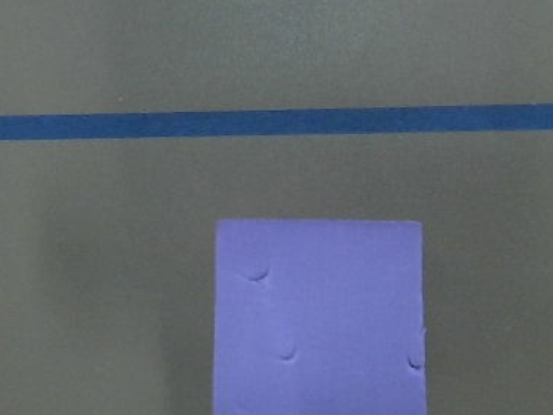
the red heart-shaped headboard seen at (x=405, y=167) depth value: red heart-shaped headboard not found
